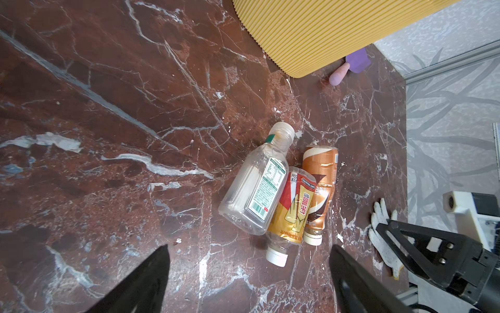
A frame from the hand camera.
In the approach direction, what's the distance between the fingertips and the bottles near (292, 209) in centimetres?
around 13.2 cm
Is the bottles near (292, 209) leftwards compared to the claw? Reply YES or NO.
NO
